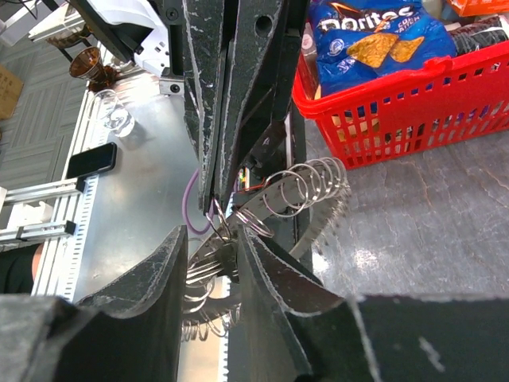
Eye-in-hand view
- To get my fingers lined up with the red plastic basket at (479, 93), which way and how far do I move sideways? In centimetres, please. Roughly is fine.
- 32 cm to the right
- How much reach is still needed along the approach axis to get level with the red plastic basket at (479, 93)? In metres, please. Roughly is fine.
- 0.27 m
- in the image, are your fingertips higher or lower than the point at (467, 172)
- lower
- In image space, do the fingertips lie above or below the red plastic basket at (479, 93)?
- below
